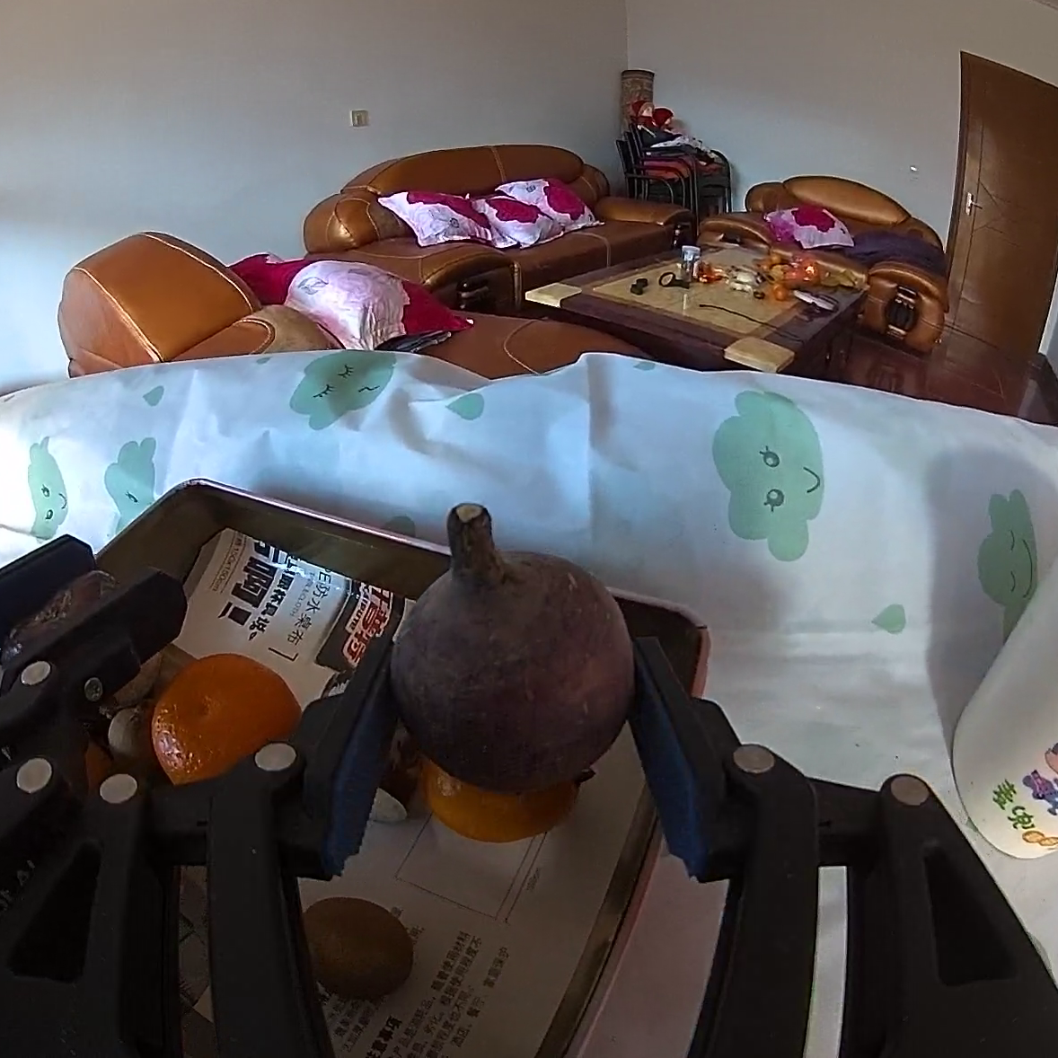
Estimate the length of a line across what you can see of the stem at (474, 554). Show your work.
True size ≈ 1.4 cm
Opposite edges: (459, 506), (484, 586)
Apparent size = √((484 - 459)² + (586 - 506)²) = 84 px
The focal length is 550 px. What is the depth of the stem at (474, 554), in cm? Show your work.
Depth = focal length × true size / apparent size = 550 × 1.4 / 84 = 9.2 cm
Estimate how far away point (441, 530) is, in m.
0.192
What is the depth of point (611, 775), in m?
0.144
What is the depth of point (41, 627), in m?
0.092
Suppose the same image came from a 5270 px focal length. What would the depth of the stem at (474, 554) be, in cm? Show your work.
Depth = focal length × true size / apparent size = 5270 × 1.4 / 84 = 87.8 cm
